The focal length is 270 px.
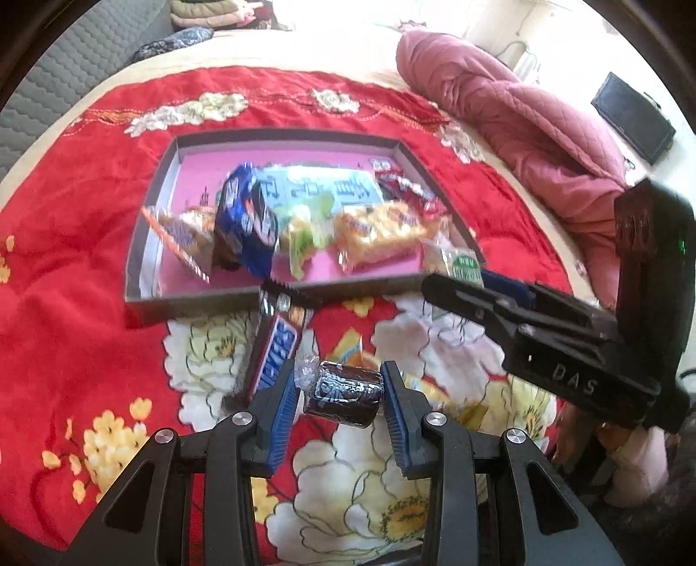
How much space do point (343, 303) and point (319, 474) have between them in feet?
0.401

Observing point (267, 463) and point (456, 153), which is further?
point (456, 153)

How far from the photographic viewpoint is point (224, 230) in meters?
0.154

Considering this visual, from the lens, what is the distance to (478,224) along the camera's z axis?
0.334 meters

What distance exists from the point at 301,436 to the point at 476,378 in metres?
0.147

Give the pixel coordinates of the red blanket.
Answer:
(65, 305)

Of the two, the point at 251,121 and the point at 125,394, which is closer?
the point at 125,394

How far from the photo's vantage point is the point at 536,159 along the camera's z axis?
47.3 centimetres

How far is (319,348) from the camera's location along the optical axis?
184mm

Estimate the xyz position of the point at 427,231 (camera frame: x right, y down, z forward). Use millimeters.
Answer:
(78, -61, 233)

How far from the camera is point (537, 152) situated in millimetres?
477

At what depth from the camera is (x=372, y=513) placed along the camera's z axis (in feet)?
0.422

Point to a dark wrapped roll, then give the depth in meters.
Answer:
(344,392), 0.103 meters

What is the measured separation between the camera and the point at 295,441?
14.9 centimetres

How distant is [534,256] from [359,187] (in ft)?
0.984

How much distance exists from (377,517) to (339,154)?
14.97 inches

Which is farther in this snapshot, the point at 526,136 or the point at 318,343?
the point at 526,136

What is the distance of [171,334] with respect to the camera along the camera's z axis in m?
0.151

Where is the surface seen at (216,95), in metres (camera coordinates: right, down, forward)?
(-0.224, -0.360, 0.336)
